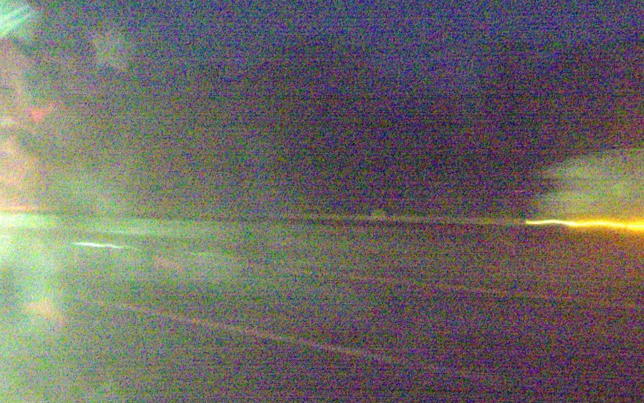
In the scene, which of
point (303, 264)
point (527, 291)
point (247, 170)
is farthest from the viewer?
point (247, 170)

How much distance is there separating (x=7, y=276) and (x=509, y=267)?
863cm

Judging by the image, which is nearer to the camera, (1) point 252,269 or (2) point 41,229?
(1) point 252,269

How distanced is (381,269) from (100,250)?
8289 mm

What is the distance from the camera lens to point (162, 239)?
15.1m

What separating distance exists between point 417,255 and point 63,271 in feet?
21.4

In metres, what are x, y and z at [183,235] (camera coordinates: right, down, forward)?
(-3.32, 0.79, 14.74)

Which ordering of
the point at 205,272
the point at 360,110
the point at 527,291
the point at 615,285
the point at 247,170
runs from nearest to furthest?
the point at 615,285 → the point at 527,291 → the point at 205,272 → the point at 360,110 → the point at 247,170

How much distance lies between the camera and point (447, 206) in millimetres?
50326

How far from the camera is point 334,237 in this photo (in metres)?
12.0

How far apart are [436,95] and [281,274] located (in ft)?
200

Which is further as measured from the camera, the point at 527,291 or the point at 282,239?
the point at 282,239

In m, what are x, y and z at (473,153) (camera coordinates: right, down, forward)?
(14.22, -4.45, 59.34)

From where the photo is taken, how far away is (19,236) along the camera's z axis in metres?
19.5

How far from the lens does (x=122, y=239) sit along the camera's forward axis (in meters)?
16.2

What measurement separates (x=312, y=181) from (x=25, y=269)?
5295 cm

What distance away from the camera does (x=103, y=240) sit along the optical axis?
54.8ft

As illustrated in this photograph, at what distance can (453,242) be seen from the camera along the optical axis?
1047 centimetres

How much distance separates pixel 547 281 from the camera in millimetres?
9357

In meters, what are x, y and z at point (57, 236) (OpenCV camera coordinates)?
(-7.79, 0.98, 17.98)

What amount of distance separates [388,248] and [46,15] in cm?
1010

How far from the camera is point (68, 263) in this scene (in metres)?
12.9

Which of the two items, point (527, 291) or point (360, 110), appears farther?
point (360, 110)
